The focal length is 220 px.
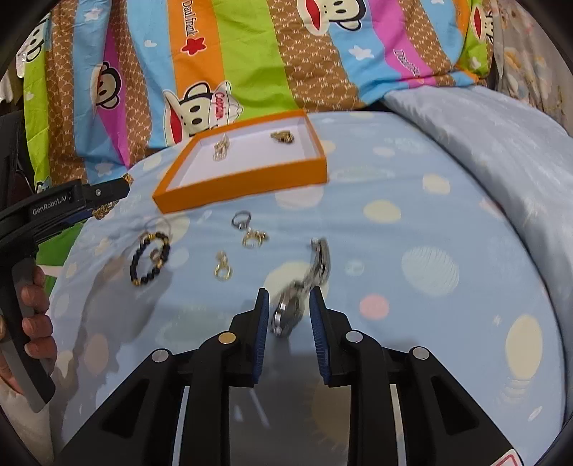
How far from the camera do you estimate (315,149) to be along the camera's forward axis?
0.280 meters

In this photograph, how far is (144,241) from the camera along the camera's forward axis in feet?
0.744

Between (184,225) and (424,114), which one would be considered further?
(424,114)

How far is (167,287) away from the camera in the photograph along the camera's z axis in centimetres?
18.0

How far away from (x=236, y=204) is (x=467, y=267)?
9.10 inches

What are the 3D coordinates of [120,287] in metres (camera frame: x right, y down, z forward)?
(-0.184, 0.051, 0.190)

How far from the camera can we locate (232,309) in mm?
155

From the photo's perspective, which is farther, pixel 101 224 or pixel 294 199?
pixel 101 224

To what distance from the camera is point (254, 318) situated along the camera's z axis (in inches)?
3.58

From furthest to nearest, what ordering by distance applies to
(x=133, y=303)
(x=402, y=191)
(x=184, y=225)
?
(x=184, y=225) > (x=402, y=191) > (x=133, y=303)

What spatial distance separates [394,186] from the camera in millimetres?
211

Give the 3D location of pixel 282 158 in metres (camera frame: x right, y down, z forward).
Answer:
(-0.008, -0.112, 0.287)

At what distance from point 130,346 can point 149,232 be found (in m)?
0.143

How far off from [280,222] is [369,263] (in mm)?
89

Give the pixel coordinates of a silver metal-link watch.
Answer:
(304, 290)

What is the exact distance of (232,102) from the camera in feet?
1.499

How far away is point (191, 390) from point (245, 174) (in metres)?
0.203

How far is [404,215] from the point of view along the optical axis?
0.601 feet
